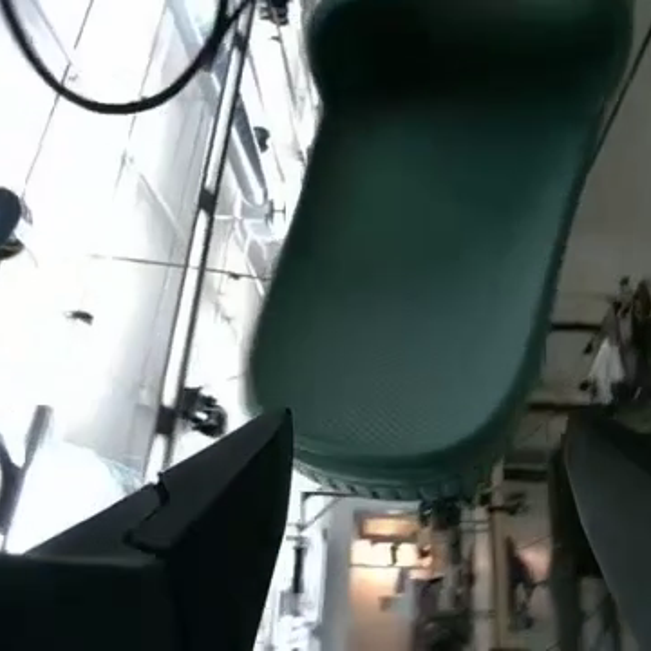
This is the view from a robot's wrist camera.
Operator: how far away is the teal slide seen at (411, 156) from the camera in this shot
Answer in cm. Return JSON.
Robot: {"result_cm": 18.9}
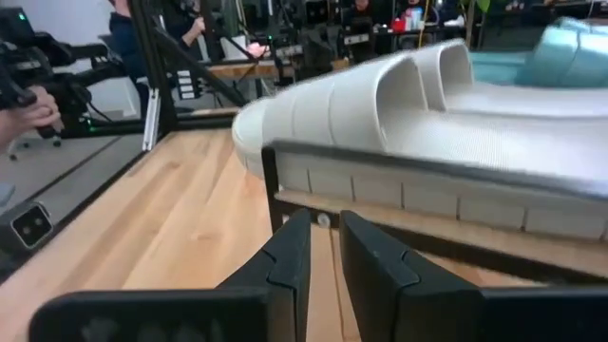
Operator: how far away is the teal slide from the camera in this shot
Answer in cm. Return JSON.
Robot: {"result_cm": 25.3}
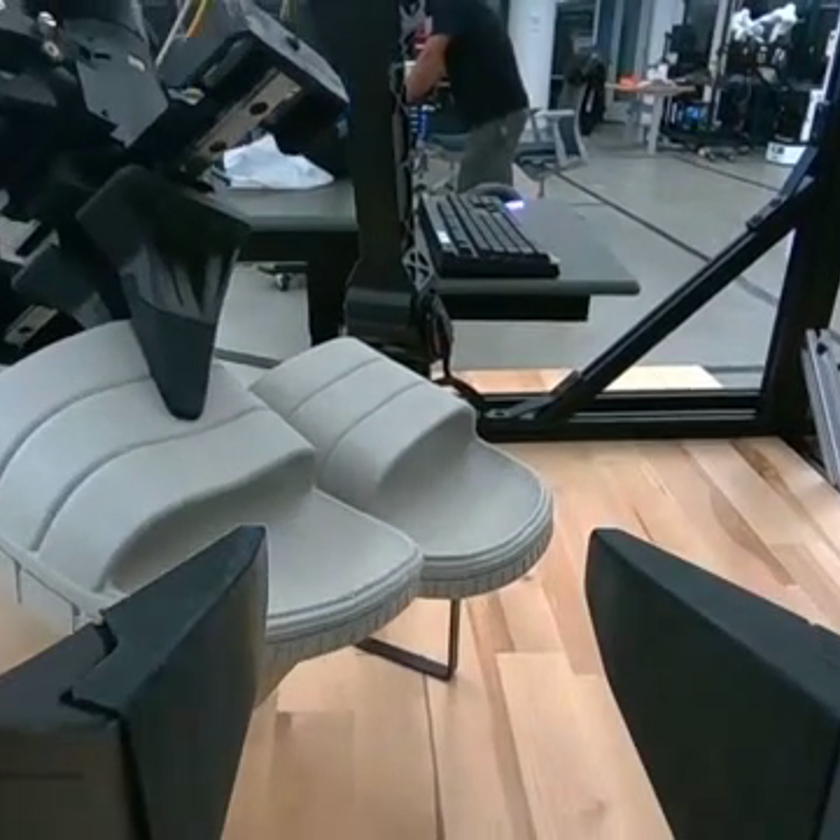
Operator: how far away is the grey slide seen at (31, 453) from the camera in this shot
Answer in cm. Return JSON.
Robot: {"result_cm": 22.2}
